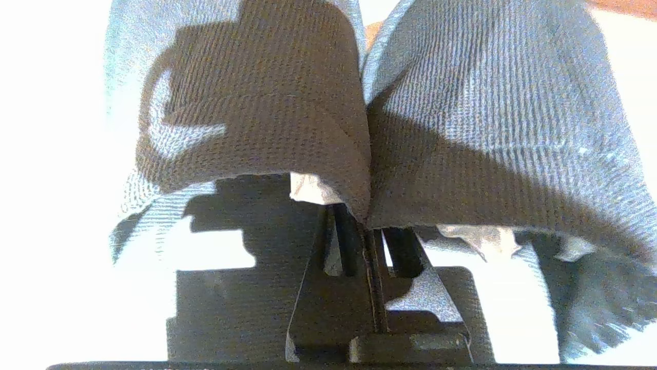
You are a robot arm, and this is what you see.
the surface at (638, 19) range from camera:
351 millimetres
